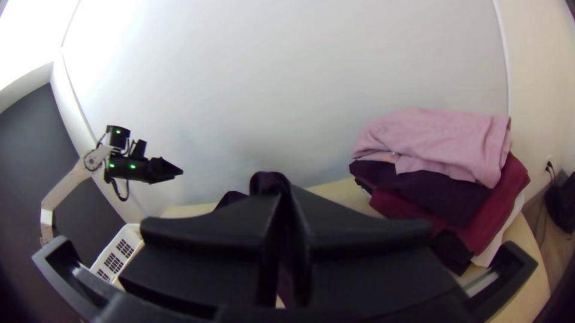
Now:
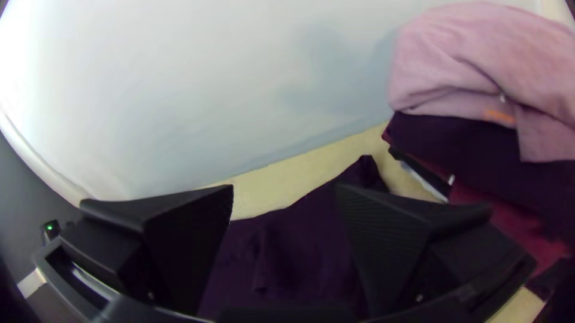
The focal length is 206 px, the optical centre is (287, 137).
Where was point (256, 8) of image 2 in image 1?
[305, 104]
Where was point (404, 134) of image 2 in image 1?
[353, 167]
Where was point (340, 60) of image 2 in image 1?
[344, 137]
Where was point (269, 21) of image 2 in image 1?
[311, 112]
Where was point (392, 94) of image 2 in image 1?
[351, 152]
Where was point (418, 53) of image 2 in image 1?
[363, 136]
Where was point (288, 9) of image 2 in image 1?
[321, 108]
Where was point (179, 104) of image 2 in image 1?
[250, 144]
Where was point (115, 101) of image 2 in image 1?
[205, 128]
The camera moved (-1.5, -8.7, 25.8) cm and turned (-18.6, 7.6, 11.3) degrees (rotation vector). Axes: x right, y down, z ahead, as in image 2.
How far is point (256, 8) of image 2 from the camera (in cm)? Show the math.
Match in image 1: (305, 104)
Lens distortion: too large to triangulate
Estimated depth ~ 22.9 cm
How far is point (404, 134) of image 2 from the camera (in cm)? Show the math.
Match in image 1: (353, 167)
Lens distortion: too large to triangulate
Estimated depth ~ 14.0 cm
